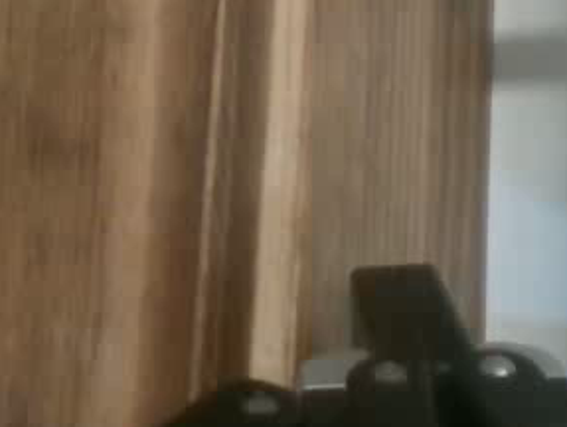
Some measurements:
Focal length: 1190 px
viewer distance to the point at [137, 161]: 19.3 centimeters
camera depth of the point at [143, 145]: 19.3 centimeters
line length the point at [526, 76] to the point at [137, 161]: 14.4 centimeters
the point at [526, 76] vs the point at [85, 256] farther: the point at [526, 76]
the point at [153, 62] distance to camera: 19.4 centimeters
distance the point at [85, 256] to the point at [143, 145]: 2.1 centimeters
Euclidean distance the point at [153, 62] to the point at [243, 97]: 1.6 centimeters
